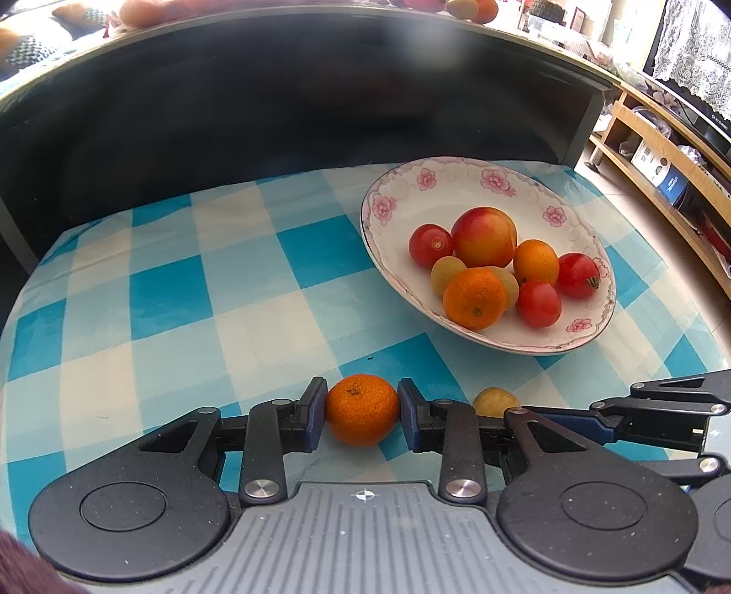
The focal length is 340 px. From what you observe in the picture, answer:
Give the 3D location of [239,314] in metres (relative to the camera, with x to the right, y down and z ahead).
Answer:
(-0.073, 0.003, 0.191)

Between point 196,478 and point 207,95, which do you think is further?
point 207,95

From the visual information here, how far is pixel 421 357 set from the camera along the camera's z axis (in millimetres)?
188

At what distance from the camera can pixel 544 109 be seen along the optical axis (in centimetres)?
27.4

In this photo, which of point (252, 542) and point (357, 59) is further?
point (357, 59)

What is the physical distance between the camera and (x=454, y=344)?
0.638ft

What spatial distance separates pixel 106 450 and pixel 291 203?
0.702ft

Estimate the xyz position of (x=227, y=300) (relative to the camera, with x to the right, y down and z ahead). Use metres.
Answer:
(-0.083, -0.005, 0.195)

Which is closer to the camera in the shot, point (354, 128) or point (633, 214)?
point (354, 128)

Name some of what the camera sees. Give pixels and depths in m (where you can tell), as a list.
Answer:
- dark curved wall (274,105): 0.213 m
- small orange mandarin (362,408): 0.133 m
- wooden shelf (661,200)

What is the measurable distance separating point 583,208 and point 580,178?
0.07m

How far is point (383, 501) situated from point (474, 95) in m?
0.31

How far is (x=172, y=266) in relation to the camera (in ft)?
0.67

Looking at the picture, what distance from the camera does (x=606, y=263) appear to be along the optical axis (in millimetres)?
200

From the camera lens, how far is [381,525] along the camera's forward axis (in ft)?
0.17

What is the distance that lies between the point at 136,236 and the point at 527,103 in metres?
0.37

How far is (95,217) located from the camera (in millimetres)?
224

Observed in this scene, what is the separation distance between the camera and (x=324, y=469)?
146mm
